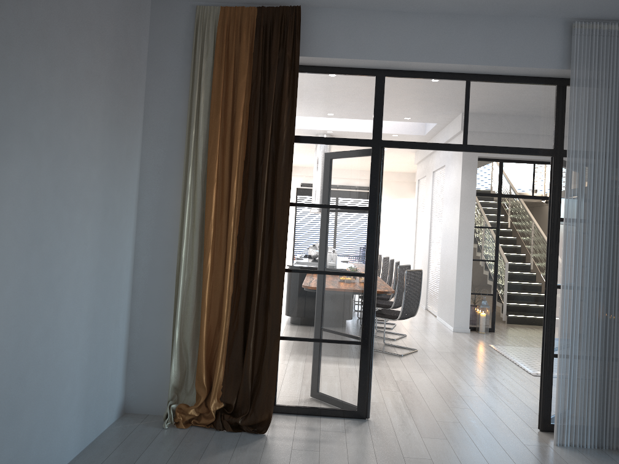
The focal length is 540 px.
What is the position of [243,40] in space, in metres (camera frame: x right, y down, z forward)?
(-0.48, -1.40, 3.94)

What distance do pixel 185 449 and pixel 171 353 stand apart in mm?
782

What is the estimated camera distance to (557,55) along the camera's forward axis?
12.9 feet

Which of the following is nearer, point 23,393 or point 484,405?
point 23,393

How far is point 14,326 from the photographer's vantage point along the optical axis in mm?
2521

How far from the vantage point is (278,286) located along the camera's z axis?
381cm

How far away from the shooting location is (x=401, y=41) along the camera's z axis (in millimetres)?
3977

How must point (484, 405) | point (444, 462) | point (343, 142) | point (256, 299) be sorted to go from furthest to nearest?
point (484, 405), point (343, 142), point (256, 299), point (444, 462)

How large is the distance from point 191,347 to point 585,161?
3.15 metres

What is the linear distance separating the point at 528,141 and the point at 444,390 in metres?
2.42

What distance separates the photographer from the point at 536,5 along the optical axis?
375cm

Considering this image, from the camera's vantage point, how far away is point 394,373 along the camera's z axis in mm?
5637

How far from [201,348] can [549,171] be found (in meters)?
6.69

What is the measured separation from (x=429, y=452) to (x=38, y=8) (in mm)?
3435

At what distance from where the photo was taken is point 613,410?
153 inches

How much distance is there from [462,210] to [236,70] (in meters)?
5.29

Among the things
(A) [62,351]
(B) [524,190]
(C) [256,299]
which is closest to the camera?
(A) [62,351]

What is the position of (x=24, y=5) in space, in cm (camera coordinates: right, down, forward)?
(-128, -101, 241)

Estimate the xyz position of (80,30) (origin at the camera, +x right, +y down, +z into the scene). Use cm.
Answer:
(-126, -110, 295)

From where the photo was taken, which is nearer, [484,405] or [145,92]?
[145,92]

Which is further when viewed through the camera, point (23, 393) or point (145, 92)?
point (145, 92)

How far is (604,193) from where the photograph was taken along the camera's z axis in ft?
12.8

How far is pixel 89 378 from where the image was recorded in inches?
134
